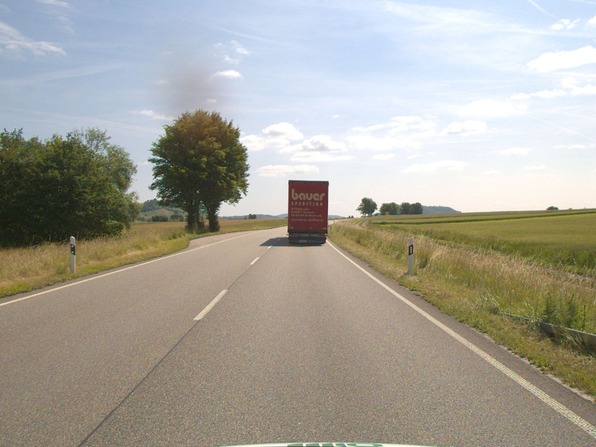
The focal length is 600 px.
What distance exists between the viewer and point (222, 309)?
10.5 m

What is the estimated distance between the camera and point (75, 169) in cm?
5904

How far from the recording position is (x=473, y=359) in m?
6.89

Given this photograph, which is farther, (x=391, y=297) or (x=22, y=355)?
(x=391, y=297)

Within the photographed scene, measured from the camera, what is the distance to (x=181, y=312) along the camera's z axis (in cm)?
1013

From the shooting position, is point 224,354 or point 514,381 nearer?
point 514,381

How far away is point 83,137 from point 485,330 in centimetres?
6769

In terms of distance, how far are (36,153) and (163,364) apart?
61.1 meters

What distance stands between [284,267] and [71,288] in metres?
7.81

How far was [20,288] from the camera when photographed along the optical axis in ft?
44.2

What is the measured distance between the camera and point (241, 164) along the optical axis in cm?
6776

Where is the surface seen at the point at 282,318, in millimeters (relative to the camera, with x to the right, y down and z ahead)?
(-253, 1441, 9599)

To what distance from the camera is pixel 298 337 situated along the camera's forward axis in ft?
26.2

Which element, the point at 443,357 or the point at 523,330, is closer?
the point at 443,357

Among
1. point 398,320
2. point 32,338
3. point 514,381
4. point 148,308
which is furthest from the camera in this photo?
point 148,308

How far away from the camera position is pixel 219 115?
224 feet

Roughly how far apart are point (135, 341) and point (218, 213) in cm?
6581

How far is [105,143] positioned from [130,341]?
226ft

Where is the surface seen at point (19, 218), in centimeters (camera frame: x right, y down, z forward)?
(-2722, -51, 5904)

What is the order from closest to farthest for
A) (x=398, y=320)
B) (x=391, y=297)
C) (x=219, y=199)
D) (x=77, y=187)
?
(x=398, y=320), (x=391, y=297), (x=77, y=187), (x=219, y=199)

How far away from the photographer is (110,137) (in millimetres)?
72299

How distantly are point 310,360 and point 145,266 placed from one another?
14482 millimetres

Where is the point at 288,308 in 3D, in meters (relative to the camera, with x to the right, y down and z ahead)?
(-0.16, 1.44, 10.77)
